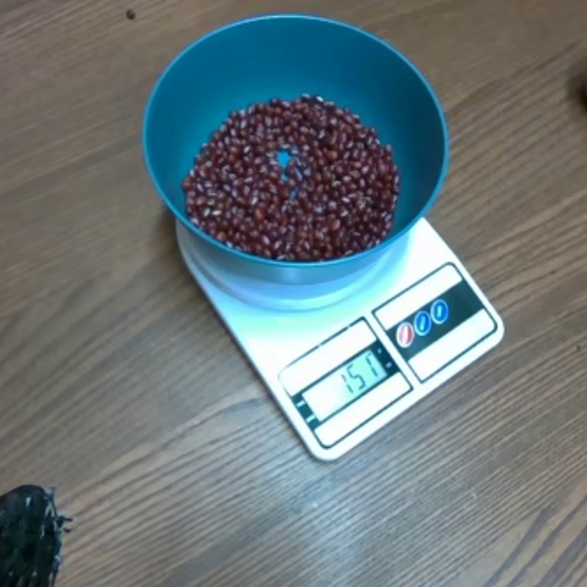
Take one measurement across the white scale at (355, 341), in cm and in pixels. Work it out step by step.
True size ≈ 14.9 cm
Edge pixels: (244, 350), (430, 226)
Size in pixels = √((430 - 244)² + (350 - 226)²) = 224 px
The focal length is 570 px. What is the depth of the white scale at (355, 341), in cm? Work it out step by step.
Depth = focal length · true size / size in pixels = 570 · 14.9 / 224 = 37.9 cm
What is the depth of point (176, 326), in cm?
37.0
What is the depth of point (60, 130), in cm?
41.6
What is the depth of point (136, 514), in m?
0.327
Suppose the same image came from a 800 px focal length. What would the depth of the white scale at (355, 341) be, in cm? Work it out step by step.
Depth = focal length · true size / size in pixels = 800 · 14.9 / 224 = 53.2 cm
